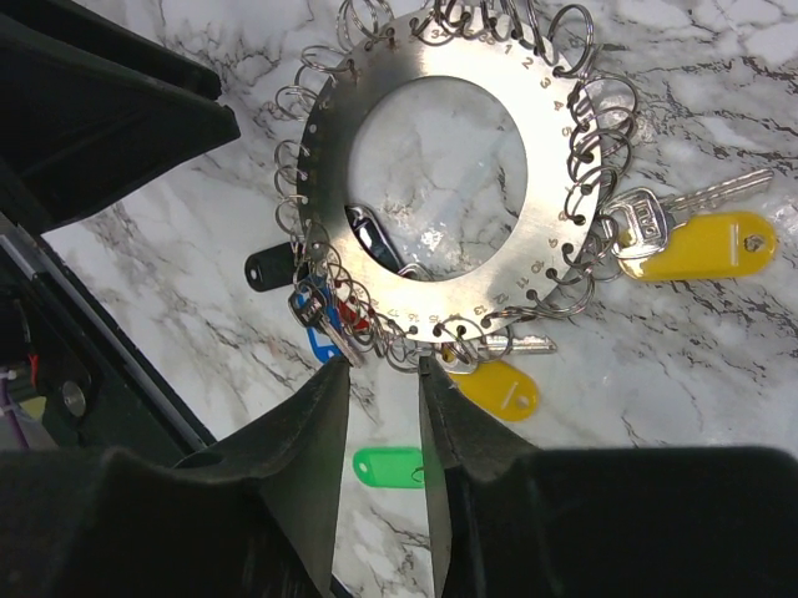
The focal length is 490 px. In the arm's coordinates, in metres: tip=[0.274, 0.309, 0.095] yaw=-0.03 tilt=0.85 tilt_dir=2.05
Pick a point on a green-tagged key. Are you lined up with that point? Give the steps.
Green-tagged key: at (380, 466)
Where the gripper would land if lowered vertically: (468, 323)
Offset right in the image ≈ -0.052 m
Offset up in the image ≈ -0.083 m
Image right, in the arm's axes = (cos(yaw), sin(yaw)) = (cos(-0.03), sin(-0.03)) = (1.000, -0.030)
Image up, in the arm's axes = (-sin(yaw), cos(yaw)) = (0.030, 1.000)
Move = offset right × image right + offset up × image up = -0.052 × (1.000, -0.030) + (-0.083) × (0.030, 1.000) = (-0.054, -0.081) m
Target = tip + move = (0.274, 0.309) + (-0.054, -0.081) = (0.220, 0.228) m
Distance to move = √((-0.054)² + (-0.081)²) = 0.097 m
Lined up (within 0.02 m)? 0.097 ≥ 0.02, so no
